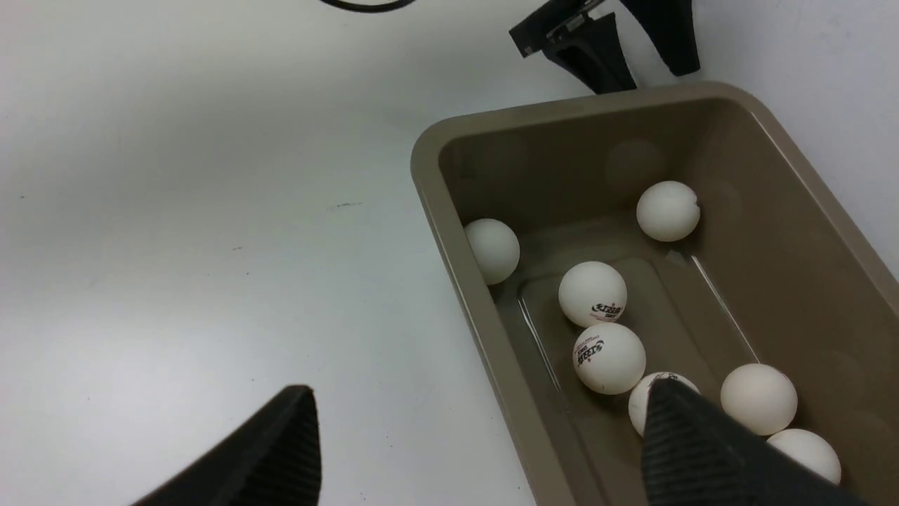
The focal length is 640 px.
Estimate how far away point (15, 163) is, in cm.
38.3
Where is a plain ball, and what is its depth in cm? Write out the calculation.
Position in the image: (491, 237)
Edges: (484, 218), (507, 276)
Size in the image = √((507 − 484)² + (276 − 218)²) = 62 px
True size ≈ 3.8 cm
Depth = focal length × true size / size in the image = 640 × 3.8 / 62 = 39.2 cm
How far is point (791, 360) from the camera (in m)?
0.388
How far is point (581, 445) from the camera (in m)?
0.355
